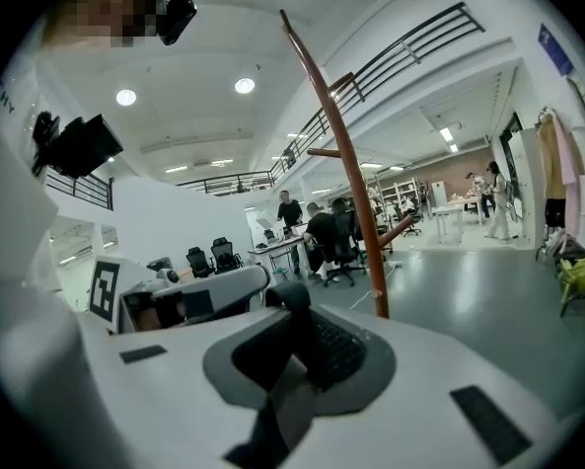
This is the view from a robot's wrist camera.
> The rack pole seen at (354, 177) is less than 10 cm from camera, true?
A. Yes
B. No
B
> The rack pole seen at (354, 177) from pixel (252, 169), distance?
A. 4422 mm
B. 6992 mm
B
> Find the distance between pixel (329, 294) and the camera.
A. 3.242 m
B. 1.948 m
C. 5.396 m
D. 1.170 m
B
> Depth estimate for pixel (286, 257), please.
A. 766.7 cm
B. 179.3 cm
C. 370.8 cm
C
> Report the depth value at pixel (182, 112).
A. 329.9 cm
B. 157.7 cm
A
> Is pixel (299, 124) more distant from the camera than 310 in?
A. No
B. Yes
A
